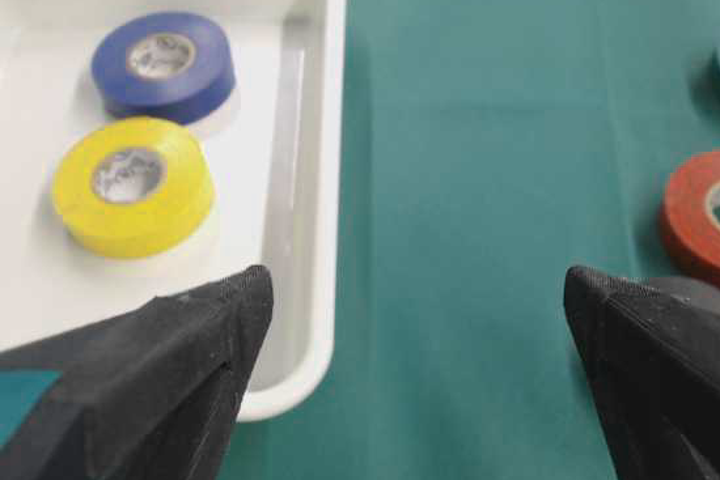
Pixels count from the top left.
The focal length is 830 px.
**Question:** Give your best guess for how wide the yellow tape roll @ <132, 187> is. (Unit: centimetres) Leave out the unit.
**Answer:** 7.2

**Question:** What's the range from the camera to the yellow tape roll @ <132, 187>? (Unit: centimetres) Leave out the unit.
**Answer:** 42.2

